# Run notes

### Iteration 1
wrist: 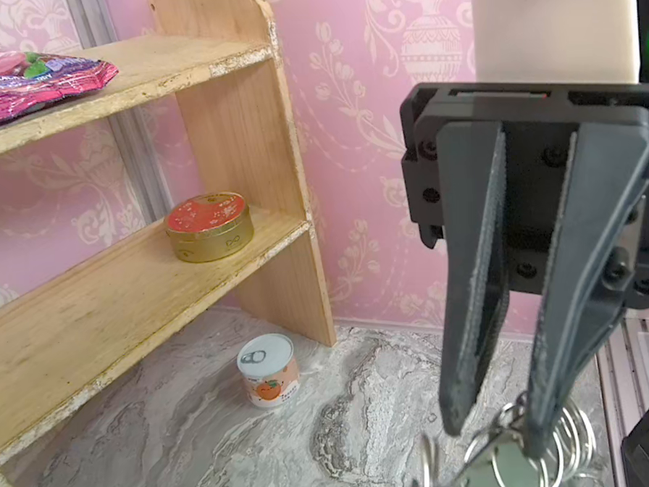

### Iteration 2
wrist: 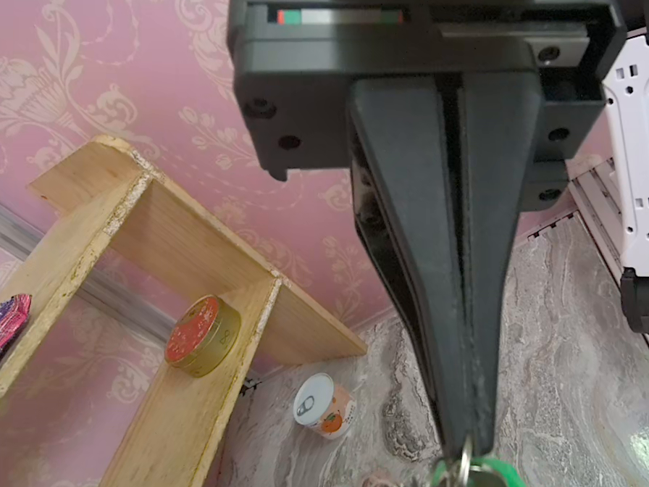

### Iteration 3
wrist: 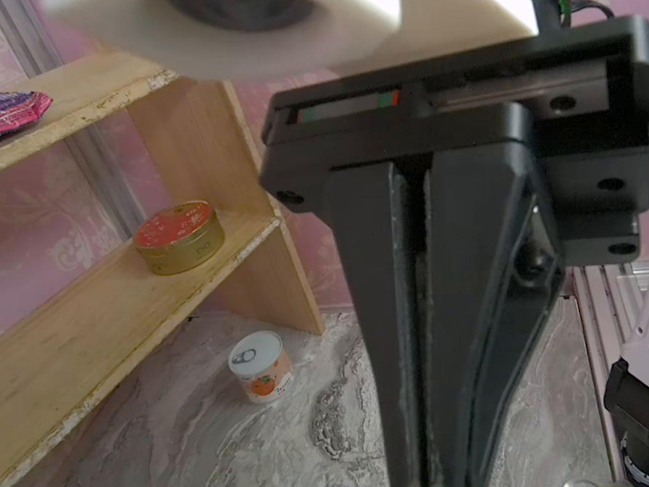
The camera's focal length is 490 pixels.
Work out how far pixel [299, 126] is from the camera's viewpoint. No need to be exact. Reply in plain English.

134 mm from the camera.

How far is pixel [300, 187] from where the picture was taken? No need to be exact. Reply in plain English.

Approximately 133 mm.

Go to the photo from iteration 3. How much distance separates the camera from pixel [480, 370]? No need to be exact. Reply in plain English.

Somewhere near 102 mm.

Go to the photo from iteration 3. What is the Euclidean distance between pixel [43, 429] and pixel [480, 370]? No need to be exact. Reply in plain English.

approx 504 mm

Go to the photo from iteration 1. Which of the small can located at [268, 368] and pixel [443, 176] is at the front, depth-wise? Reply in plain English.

Pixel [443, 176] is closer to the camera.

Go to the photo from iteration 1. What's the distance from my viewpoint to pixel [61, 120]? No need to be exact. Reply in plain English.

Looks like 428 mm.

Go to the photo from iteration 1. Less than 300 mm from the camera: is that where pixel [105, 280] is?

no

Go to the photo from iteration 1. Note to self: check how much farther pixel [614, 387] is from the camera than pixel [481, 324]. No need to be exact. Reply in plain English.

Pixel [614, 387] is farther by 484 mm.

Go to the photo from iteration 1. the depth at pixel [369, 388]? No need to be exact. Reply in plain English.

700 mm or so.

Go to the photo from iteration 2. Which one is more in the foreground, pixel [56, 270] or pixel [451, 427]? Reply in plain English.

Closer: pixel [451, 427]

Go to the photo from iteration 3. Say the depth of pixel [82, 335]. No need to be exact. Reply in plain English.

Around 599 mm.

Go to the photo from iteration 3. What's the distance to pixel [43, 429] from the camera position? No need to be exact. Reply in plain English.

Approximately 502 mm.

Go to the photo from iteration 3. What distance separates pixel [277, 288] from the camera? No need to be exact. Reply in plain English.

Roughly 789 mm.

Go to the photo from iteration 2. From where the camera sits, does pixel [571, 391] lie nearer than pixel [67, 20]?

yes

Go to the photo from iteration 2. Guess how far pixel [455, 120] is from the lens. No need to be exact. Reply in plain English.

The camera is 110 mm from pixel [455, 120].

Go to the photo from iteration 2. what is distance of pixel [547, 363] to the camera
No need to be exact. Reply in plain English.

Depth: 582 mm.

